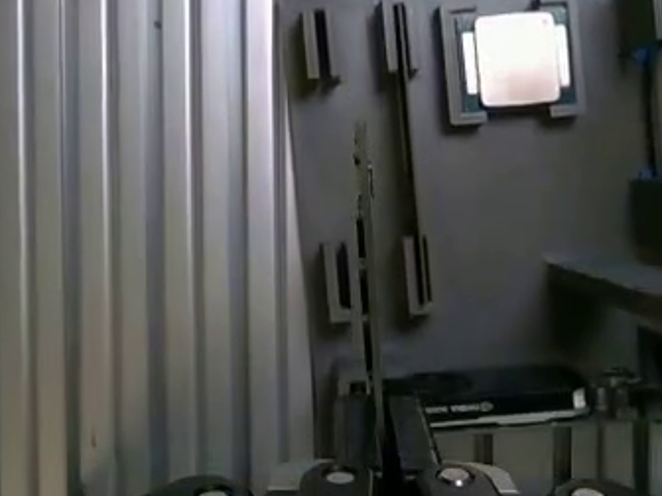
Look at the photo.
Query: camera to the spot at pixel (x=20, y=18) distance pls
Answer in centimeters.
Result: Its depth is about 36.4 cm.
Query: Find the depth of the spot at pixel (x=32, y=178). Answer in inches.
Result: It's 14.6 in away.
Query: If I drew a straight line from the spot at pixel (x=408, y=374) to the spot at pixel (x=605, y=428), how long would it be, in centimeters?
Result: ~10.7 cm
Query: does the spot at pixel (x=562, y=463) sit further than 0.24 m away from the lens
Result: yes
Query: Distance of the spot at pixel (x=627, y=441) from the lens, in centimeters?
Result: About 39.6 cm.
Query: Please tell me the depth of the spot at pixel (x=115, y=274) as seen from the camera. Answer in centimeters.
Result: Looks like 37.2 cm.
